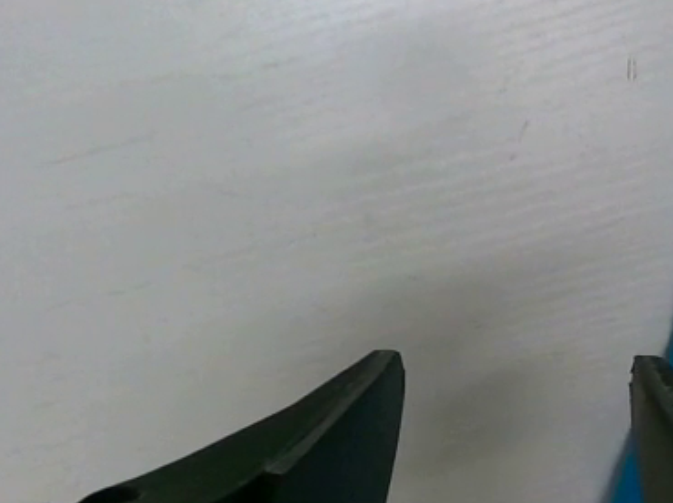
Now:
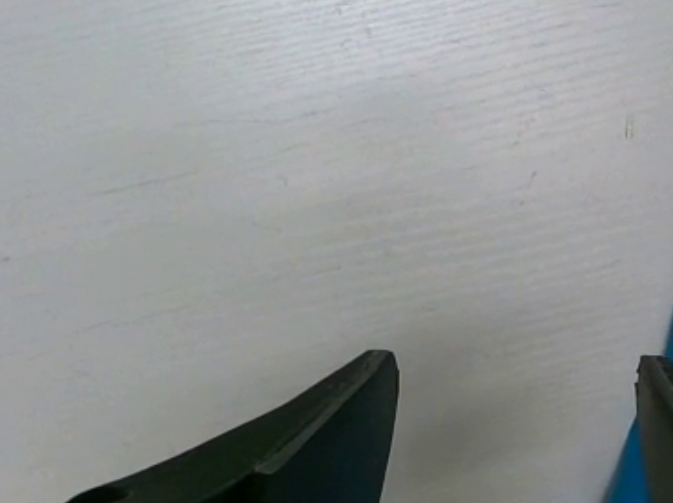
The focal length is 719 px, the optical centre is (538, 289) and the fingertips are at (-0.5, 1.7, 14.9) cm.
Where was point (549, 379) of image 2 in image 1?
[551, 349]
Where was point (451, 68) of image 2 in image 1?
[426, 7]
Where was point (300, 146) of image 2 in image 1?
[264, 103]
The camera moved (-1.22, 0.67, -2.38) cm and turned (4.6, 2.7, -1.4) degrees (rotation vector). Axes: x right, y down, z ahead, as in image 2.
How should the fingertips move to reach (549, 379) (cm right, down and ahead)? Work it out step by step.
Match in image 1: (551, 349)
Lens distortion: small
With the camera's turn undone = (551, 349) rotated by (-4.6, -2.7, 1.4) degrees = (515, 408)
Disparity in x = 515 - 549 = -34 px
Pixels from centre = 515 - 538 = -23 px
Depth = (focal length * move right - pixels from centre * move ahead) / disparity = (719 * (-1.22) - (-23) * (-2.38)) / (-34) = (-877.18 - 54.74) / (-34) = -931.92 / (-34) = 27.4 cm
Right of the camera = (x - centre x) * depth / focal length = (549 - 538) * 27.4 / 719 = 0.4 cm
Down from the camera = (y - centre y) * depth / focal length = (379 - 289) * 27.4 / 719 = 3.4 cm
Offset = (right, down, depth) - fingertips = (0.4, 3.4, 27.4) - (-0.5, 1.7, 14.9) = (0.9, 1.7, 12.5) cm
Between the fingers? no
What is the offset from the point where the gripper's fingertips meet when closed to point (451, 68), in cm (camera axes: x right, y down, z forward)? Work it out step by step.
Match in image 1: (426, 7)
Lens distortion: small
With the camera's turn undone = (426, 7) rotated by (-4.6, -2.7, 1.4) degrees = (401, 67)
Disparity in x = 401 - 451 = -50 px
Pixels from centre = 401 - 538 = -137 px
Depth = (focal length * move right - pixels from centre * move ahead) / disparity = (719 * (-1.22) - (-137) * (-2.38)) / (-50) = (-877.18 - 326.06) / (-50) = -1203.24 / (-50) = 24.1 cm
Right of the camera = (x - centre x) * depth / focal length = (451 - 538) * 24.1 / 719 = -2.9 cm
Down from the camera = (y - centre y) * depth / focal length = (68 - 289) * 24.1 / 719 = -7.4 cm
Offset = (right, down, depth) - fingertips = (-2.9, -7.4, 24.1) - (-0.5, 1.7, 14.9) = (-2.4, -9.1, 9.2) cm
Between the fingers? no
